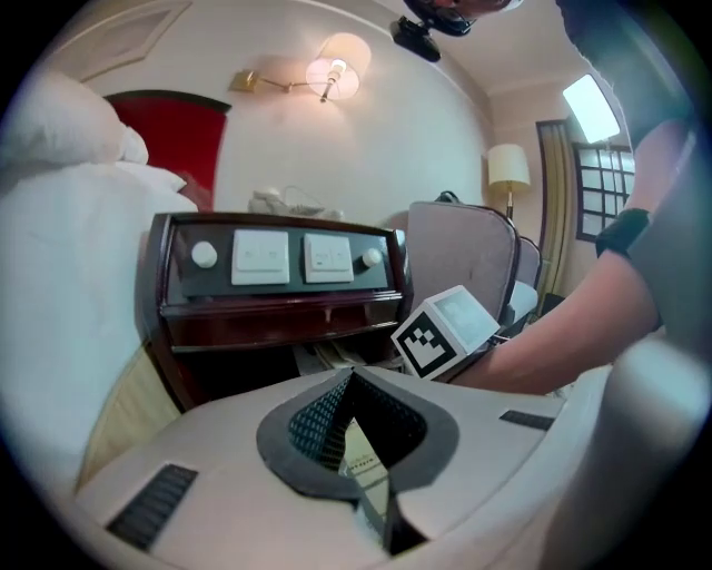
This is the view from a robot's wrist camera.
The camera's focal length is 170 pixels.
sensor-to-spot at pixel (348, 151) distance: 706 millimeters.
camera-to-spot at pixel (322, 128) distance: 617 millimeters.
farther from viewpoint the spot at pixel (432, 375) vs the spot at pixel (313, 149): The spot at pixel (313, 149).
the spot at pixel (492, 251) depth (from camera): 442 millimeters.
